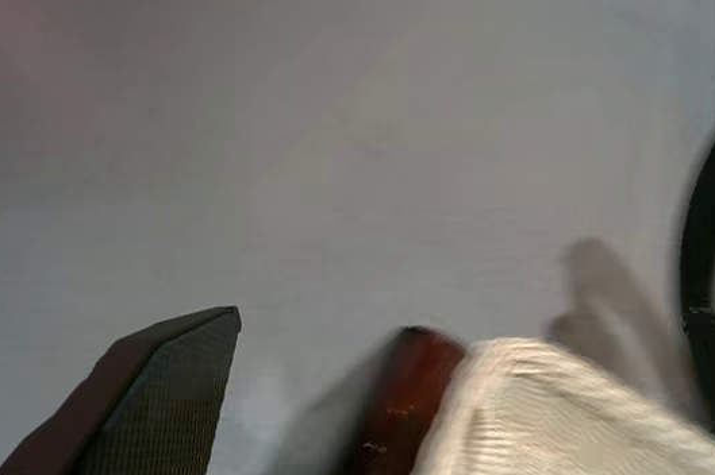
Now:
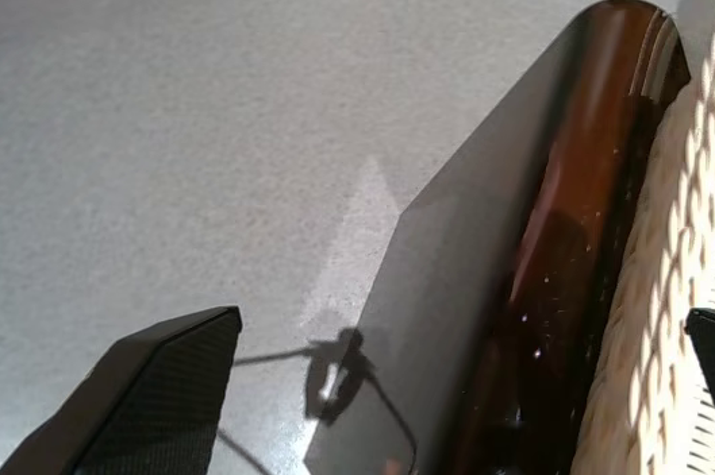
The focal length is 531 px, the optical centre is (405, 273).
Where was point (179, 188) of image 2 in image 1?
[67, 370]
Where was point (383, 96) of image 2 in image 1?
[285, 303]
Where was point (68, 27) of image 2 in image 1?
[3, 206]
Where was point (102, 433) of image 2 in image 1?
on the gripper
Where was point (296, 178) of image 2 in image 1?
hidden
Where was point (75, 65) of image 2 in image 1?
out of view
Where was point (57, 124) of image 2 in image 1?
out of view
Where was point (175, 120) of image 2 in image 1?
[81, 304]
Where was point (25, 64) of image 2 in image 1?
out of view
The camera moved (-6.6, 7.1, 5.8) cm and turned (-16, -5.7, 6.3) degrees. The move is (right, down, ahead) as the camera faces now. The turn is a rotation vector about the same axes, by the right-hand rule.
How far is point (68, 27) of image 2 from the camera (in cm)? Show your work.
Match in image 1: (3, 206)
Lens distortion: too large to triangulate
Depth: about 61.5 cm
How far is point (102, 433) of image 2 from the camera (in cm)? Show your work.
Match in image 1: it moves with the camera, so can't triangulate
Depth: about 6.6 cm
